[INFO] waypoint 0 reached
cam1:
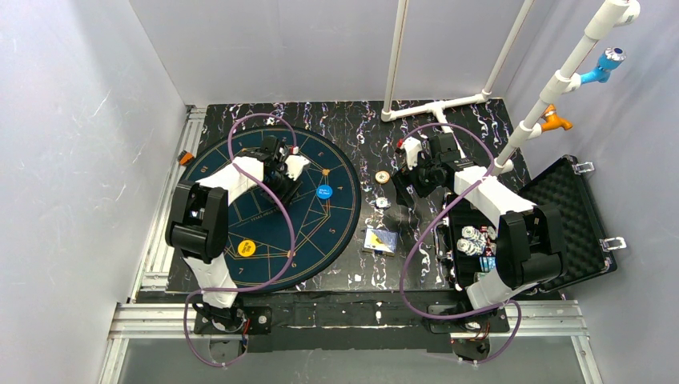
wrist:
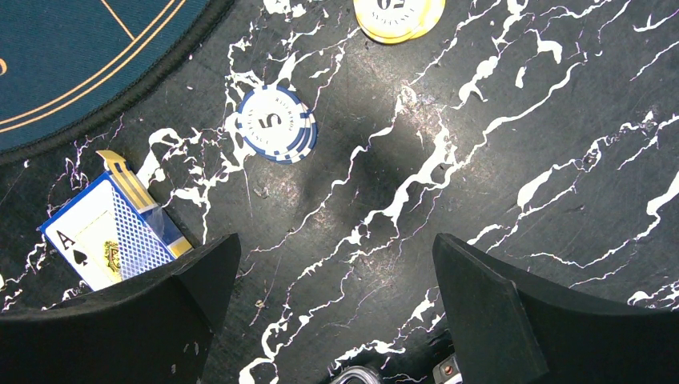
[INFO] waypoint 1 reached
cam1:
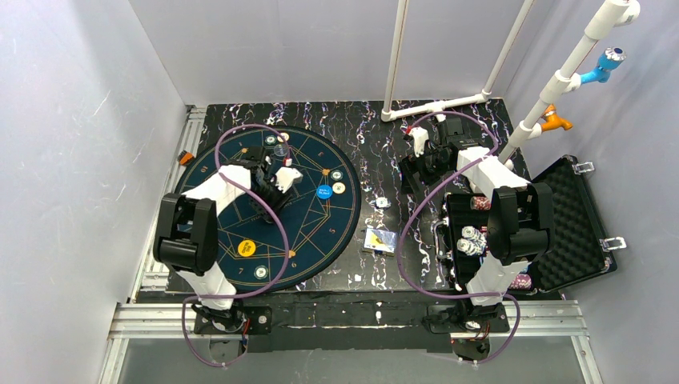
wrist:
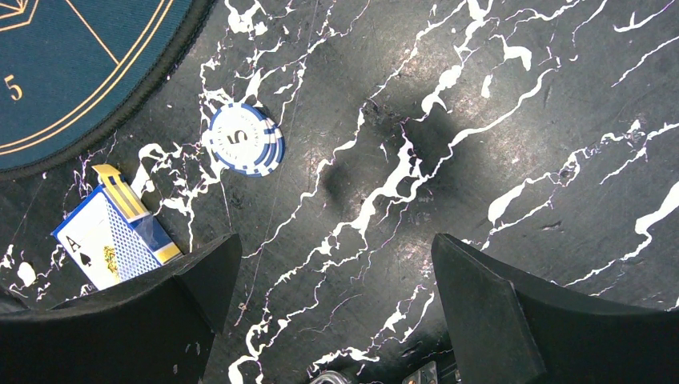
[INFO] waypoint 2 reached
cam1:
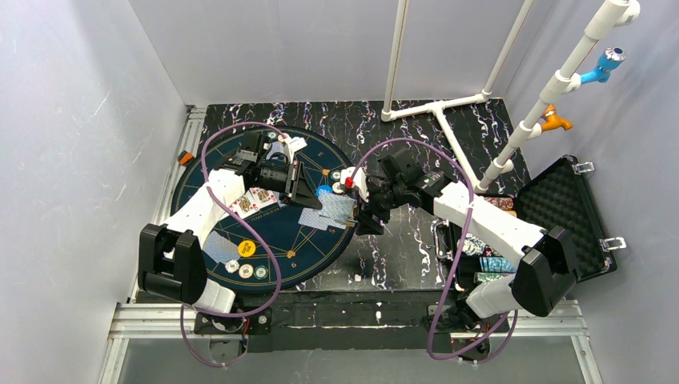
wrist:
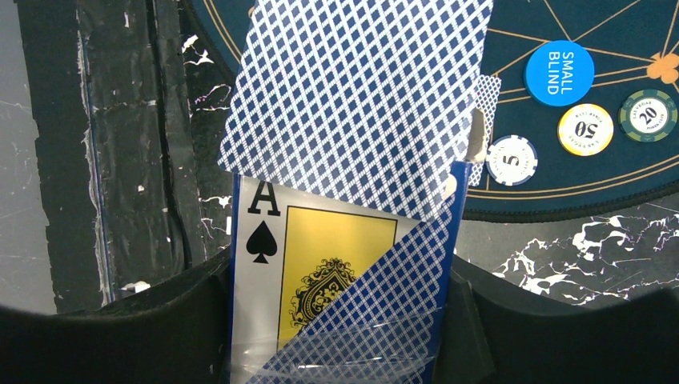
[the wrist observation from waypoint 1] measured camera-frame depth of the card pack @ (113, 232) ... 236 mm
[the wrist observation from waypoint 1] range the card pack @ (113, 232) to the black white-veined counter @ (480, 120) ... 245 mm
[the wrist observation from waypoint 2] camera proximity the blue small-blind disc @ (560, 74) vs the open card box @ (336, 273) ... the open card box
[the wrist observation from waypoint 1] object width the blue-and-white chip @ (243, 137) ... 49 mm
